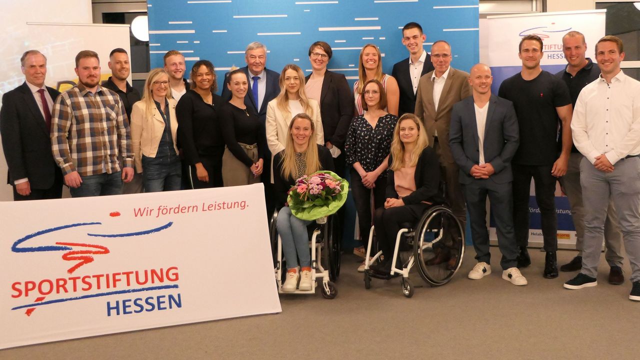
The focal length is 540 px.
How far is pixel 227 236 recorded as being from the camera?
3.47 metres

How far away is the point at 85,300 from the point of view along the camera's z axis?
3.13 m

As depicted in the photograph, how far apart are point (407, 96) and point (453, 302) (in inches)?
81.3

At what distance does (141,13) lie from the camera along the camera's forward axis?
21.2 ft

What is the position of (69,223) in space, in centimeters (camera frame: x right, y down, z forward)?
(-149, 26, 320)

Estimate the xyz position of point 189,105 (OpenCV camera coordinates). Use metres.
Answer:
(-1.06, -0.61, 4.38)

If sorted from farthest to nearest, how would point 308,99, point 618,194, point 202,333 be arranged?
point 308,99
point 618,194
point 202,333

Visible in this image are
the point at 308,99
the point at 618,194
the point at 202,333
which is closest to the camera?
the point at 202,333

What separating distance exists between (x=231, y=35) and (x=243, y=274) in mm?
2752

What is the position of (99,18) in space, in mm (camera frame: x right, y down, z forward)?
(-2658, -1942, 6480)

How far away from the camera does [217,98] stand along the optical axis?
179 inches

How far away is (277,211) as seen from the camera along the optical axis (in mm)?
4008

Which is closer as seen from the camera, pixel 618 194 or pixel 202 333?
pixel 202 333

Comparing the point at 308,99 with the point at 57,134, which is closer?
the point at 57,134

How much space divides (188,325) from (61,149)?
168 centimetres

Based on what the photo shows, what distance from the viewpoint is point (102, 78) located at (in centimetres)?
548

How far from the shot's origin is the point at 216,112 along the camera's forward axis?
14.6 feet

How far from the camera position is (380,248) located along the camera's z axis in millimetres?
4043

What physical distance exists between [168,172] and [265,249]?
1.32 metres

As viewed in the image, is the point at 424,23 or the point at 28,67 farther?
the point at 424,23

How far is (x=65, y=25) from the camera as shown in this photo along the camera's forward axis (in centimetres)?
542

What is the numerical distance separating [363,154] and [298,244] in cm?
104

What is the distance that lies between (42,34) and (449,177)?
13.8 feet
